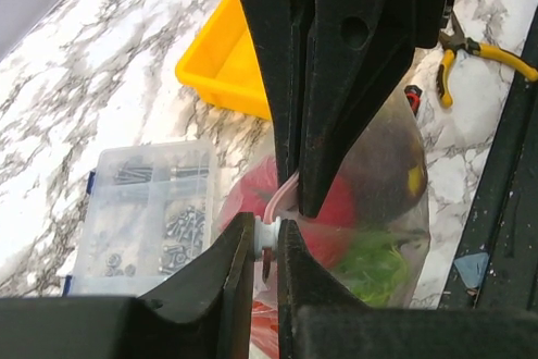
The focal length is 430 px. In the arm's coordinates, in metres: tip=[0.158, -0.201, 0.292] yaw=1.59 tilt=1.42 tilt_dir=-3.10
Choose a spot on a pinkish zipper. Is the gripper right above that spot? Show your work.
Pinkish zipper: at (278, 196)
Where the gripper would land: (320, 355)
Error right in the image ≈ 0.005 m, ignoring height (the point only appears left of the landing spot because of the viewpoint)
Error up in the image ≈ 0.013 m
Image right, in the arm's axes = (cos(yaw), sin(yaw)) = (cos(1.59), sin(1.59)) = (-0.019, 1.000)
Image up, in the arm's axes = (-sin(yaw), cos(yaw)) = (-1.000, -0.019)
Move = error right × image right + error up × image up = 0.005 × (-0.019, 1.000) + 0.013 × (-1.000, -0.019) = (-0.013, 0.005) m
New position = tip + move = (0.158, -0.201) + (-0.013, 0.005) = (0.145, -0.196) m
Length of the move = √((-0.013)² + 0.005²) = 0.014 m
Lined up (within 0.02 m)? 0.014 < 0.02, so yes
